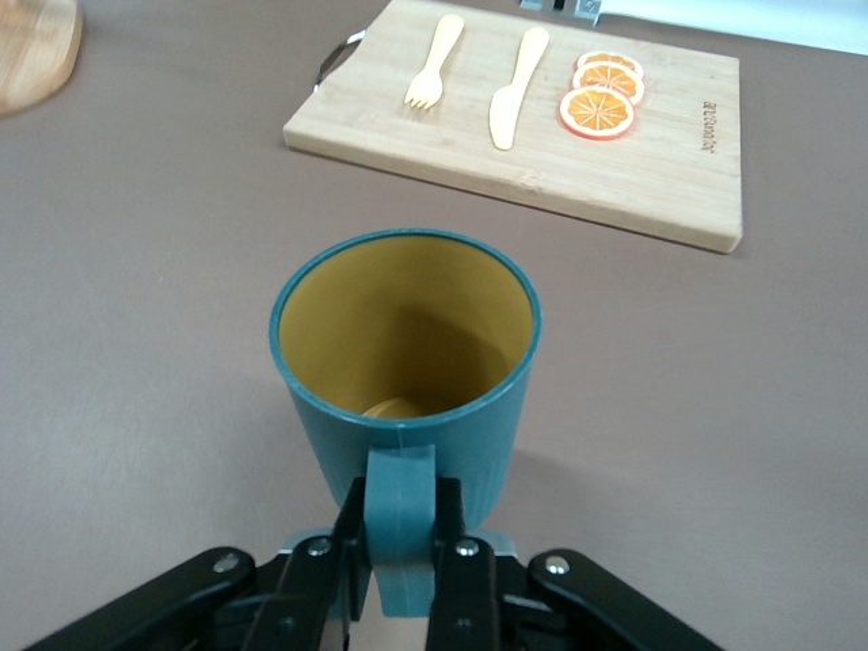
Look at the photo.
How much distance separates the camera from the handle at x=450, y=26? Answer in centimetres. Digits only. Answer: 46.8
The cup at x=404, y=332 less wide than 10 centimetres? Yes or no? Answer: yes
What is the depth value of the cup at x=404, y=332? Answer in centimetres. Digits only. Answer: 20.5
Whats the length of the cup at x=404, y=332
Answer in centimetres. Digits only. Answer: 10.8
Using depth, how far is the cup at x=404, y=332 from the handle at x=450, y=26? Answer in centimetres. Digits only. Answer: 38.1
